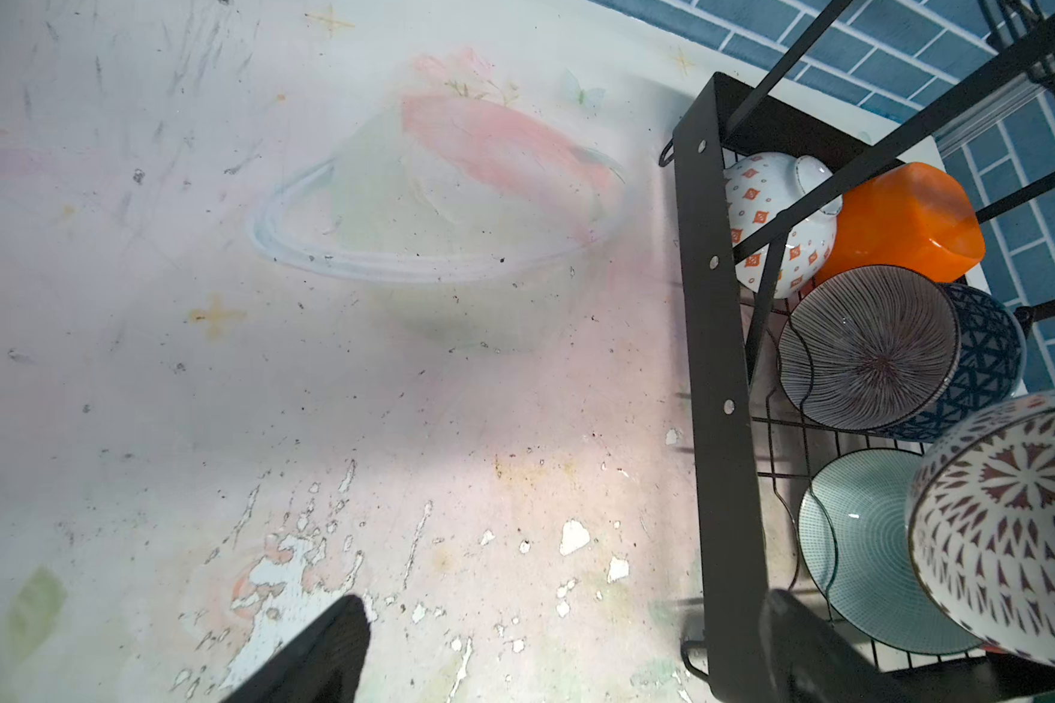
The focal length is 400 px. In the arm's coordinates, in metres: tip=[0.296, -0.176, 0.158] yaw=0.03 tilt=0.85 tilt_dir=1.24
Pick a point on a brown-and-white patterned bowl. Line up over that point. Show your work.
Brown-and-white patterned bowl: pixel (1029, 496)
Going straight down, the gripper lands at: (455, 557)
Error right in the picture ≈ 0.242 m
Error up in the picture ≈ 0.026 m
Picture right, in the arm's axes = (cos(yaw), sin(yaw)) = (cos(0.03), sin(0.03)) = (1.000, 0.030)
Picture up, in the arm's axes = (-sin(yaw), cos(yaw)) = (-0.030, 1.000)
Move = error right * picture right + error up * picture up = 0.242 * (1.000, 0.030) + 0.026 * (-0.030, 1.000) = (0.241, 0.033) m
Goal = tip + move = (0.296, -0.176) + (0.241, 0.033) = (0.537, -0.143) m
Length of the move = sqrt(0.241^2 + 0.033^2) = 0.243 m
Lined up before the move (within 0.02 m)? 0.243 >= 0.02, so no
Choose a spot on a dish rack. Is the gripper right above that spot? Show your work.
Dish rack: pixel (774, 124)
Going straight down, the gripper lands at: (455, 557)
Error right in the picture ≈ 0.238 m
Error up in the picture ≈ 0.320 m
Picture right, in the arm's axes = (cos(yaw), sin(yaw)) = (cos(0.03), sin(0.03)) = (1.000, 0.030)
Picture up, in the arm's axes = (-sin(yaw), cos(yaw)) = (-0.030, 1.000)
Move = error right * picture right + error up * picture up = 0.238 * (1.000, 0.030) + 0.320 * (-0.030, 1.000) = (0.228, 0.327) m
Goal = tip + move = (0.296, -0.176) + (0.228, 0.327) = (0.524, 0.151) m
Length of the move = sqrt(0.228^2 + 0.327^2) = 0.399 m
Lined up (within 0.02 m)? 0.399 >= 0.02, so no
